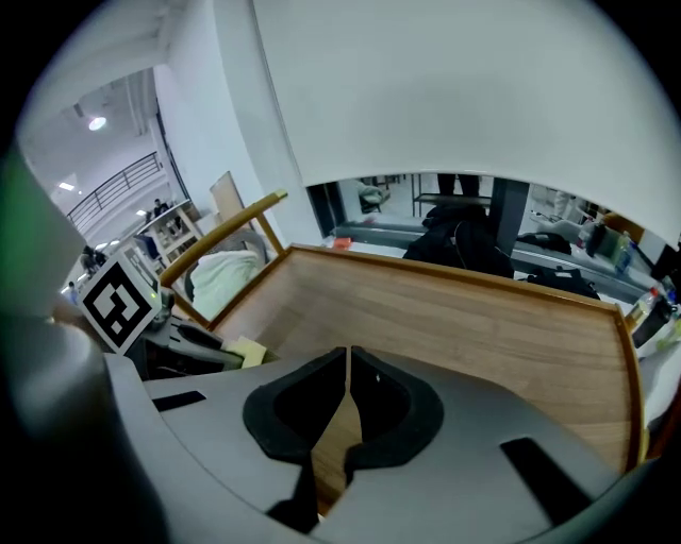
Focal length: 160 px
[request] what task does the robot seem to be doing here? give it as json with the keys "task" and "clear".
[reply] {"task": "not clear, the gripper is just above a mostly bare wooden surface", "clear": false}
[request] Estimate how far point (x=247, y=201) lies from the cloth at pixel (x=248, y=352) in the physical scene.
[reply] roughly 88.3 cm
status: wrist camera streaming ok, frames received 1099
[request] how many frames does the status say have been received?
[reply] the status says 1099 frames have been received.
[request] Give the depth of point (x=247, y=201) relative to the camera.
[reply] It's roughly 76.9 cm from the lens.
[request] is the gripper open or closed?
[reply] it looks closed, or very nearly, with the fingertips almost together.
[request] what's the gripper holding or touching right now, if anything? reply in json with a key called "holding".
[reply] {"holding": null}
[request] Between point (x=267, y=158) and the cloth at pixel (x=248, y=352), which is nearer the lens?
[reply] The cloth at pixel (x=248, y=352) is the nearer one.
